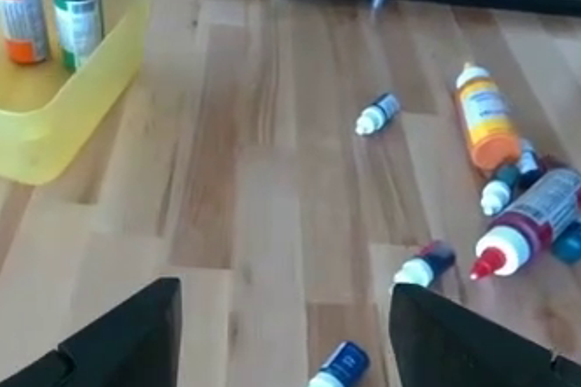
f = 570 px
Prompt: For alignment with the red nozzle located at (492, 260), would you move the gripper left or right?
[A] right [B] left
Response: [A] right

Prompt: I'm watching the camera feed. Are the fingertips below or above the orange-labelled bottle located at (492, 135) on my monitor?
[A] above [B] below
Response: [B] below

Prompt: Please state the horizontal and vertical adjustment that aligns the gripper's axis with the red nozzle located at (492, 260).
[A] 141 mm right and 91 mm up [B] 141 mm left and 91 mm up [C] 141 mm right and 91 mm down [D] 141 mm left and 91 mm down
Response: [C] 141 mm right and 91 mm down

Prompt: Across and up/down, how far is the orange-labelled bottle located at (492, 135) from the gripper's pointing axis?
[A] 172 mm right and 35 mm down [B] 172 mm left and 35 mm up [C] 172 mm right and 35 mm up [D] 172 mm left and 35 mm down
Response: [A] 172 mm right and 35 mm down

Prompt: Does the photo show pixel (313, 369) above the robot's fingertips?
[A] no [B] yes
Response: [A] no

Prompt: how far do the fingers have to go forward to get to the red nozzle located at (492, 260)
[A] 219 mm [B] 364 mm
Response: [A] 219 mm

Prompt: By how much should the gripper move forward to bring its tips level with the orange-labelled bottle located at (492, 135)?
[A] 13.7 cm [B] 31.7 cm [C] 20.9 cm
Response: [B] 31.7 cm

